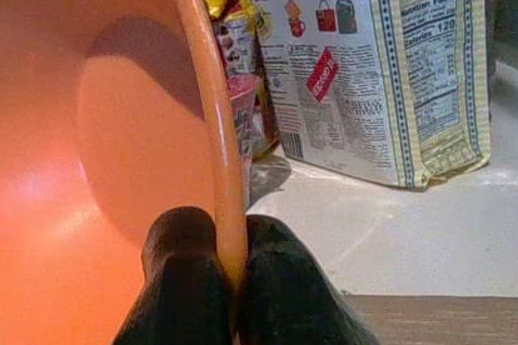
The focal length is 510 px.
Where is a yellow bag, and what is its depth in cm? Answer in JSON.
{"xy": [372, 44], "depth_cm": 29.0}
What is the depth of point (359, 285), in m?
0.24
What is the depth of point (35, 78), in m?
0.22
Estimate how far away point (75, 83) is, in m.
0.21
